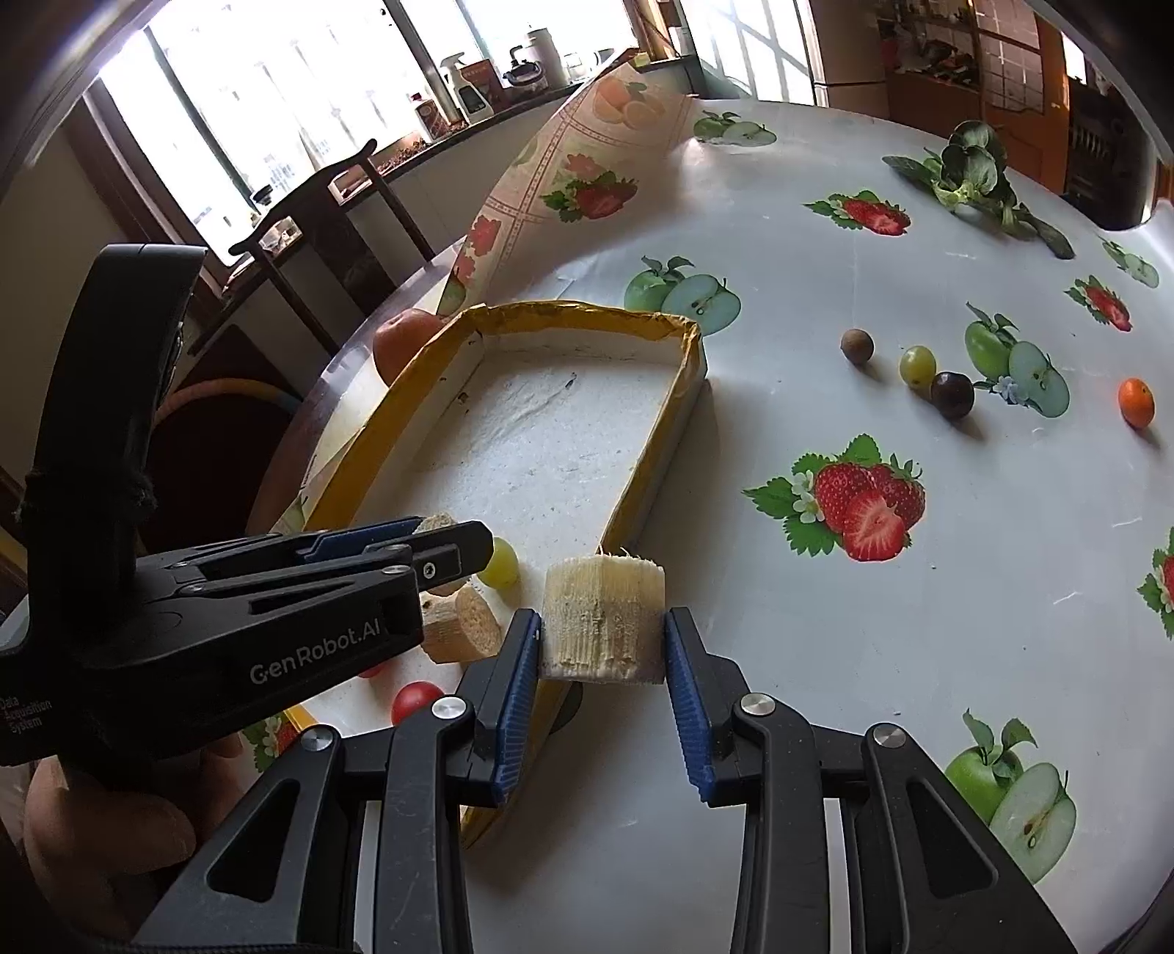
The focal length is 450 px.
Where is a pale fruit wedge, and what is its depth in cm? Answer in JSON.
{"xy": [601, 604], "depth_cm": 10.9}
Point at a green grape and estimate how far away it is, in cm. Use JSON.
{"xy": [503, 568], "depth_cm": 21.8}
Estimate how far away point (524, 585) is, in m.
0.23
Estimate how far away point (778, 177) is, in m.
0.30
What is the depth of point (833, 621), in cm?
17.4
